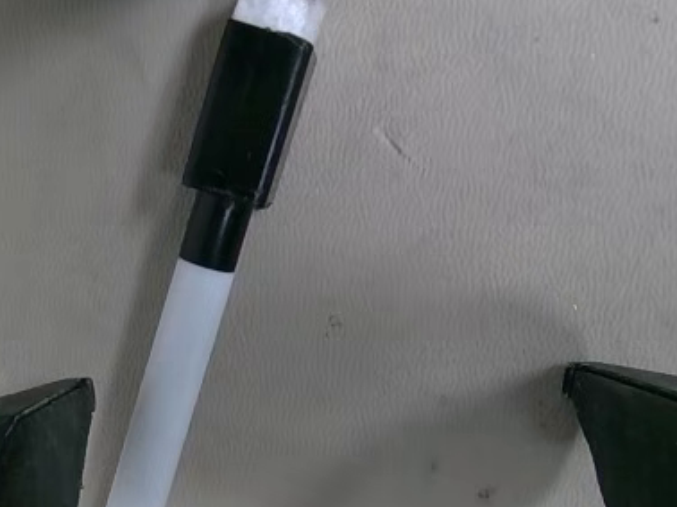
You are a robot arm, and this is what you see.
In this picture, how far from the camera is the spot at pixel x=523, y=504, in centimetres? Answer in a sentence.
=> Relative to the camera, the spot at pixel x=523, y=504 sits at a depth of 11.1 centimeters.
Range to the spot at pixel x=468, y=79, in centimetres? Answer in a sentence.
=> From the viewpoint of this photo, the spot at pixel x=468, y=79 is 10.3 centimeters away.
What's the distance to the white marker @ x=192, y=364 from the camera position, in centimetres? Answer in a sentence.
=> The camera is separated from the white marker @ x=192, y=364 by 10.2 centimeters.
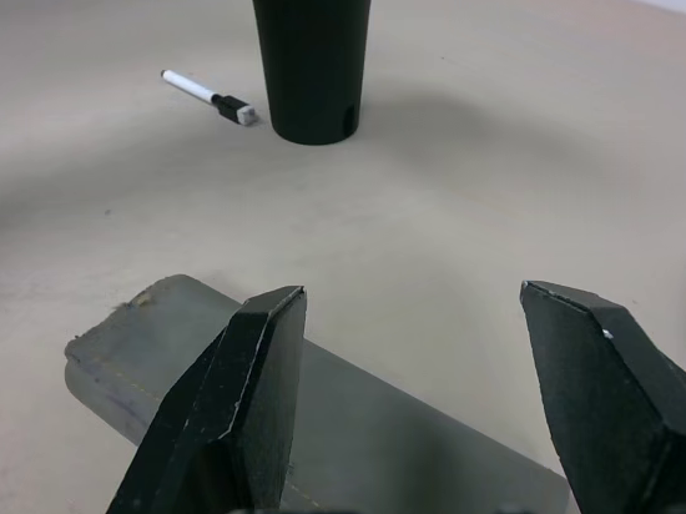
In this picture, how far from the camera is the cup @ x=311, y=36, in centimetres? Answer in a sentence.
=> Relative to the camera, the cup @ x=311, y=36 sits at a depth of 24.6 centimeters.
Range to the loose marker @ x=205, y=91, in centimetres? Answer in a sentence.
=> From the viewpoint of this photo, the loose marker @ x=205, y=91 is 33.6 centimeters away.
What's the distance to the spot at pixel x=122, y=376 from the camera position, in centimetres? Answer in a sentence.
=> The camera is separated from the spot at pixel x=122, y=376 by 14.6 centimeters.
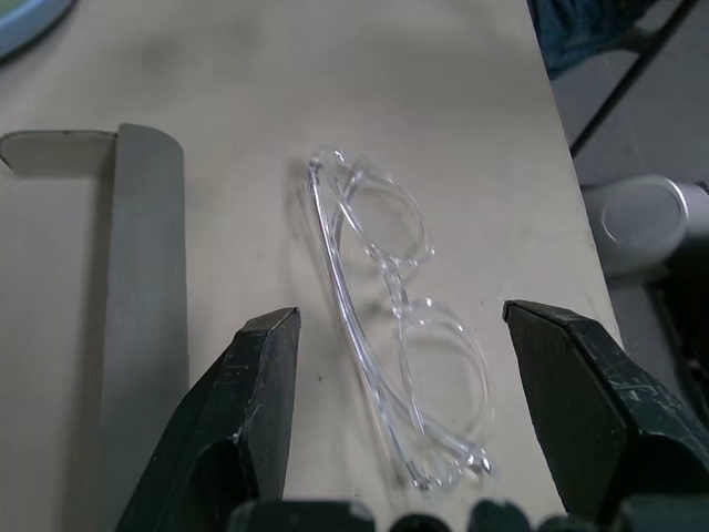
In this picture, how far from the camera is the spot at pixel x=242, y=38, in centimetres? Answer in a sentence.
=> Relative to the camera, the spot at pixel x=242, y=38 sits at a depth of 19.2 centimeters.
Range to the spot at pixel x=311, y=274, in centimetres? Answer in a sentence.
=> From the viewpoint of this photo, the spot at pixel x=311, y=274 is 16.1 centimeters away.
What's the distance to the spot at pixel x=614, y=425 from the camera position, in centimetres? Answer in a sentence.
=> The camera is separated from the spot at pixel x=614, y=425 by 6.3 centimeters.
